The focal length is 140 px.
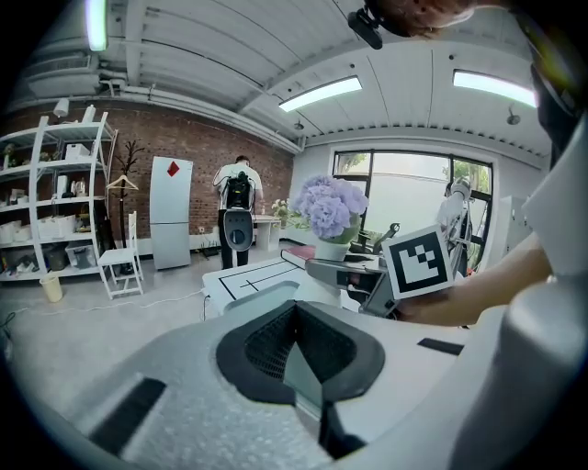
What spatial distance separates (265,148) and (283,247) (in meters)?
2.360

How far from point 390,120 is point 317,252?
3.062 metres

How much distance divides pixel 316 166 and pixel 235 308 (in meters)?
3.508

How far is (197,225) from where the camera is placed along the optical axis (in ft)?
7.107

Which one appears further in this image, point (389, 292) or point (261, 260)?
point (261, 260)

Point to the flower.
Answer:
[328, 207]

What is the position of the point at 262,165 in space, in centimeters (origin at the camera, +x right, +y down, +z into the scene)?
(-71.2, -151.7, 290.8)

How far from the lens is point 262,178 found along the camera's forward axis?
2.988 meters

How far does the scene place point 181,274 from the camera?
5.009 feet

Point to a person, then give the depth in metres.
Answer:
(227, 251), 1.499 metres

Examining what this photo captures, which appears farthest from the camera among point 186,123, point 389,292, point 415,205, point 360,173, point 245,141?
point 360,173

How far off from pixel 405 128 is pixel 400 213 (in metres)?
1.630

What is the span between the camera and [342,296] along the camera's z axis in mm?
412

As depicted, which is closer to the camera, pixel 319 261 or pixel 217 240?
pixel 319 261

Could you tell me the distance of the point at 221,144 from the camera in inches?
84.02

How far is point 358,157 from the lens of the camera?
275.3cm

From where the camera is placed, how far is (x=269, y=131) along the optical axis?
2369 mm

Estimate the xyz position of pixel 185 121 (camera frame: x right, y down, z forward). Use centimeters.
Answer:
(-176.8, -181.5, 153.7)

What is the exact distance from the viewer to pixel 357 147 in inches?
103.13
